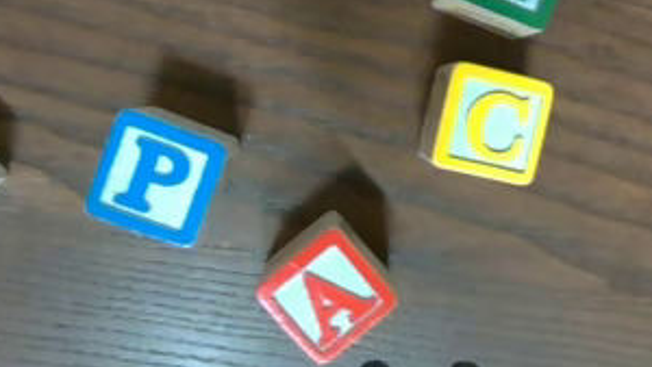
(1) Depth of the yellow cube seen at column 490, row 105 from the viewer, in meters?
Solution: about 0.198m
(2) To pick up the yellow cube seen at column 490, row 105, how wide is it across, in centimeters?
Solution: about 3.3cm
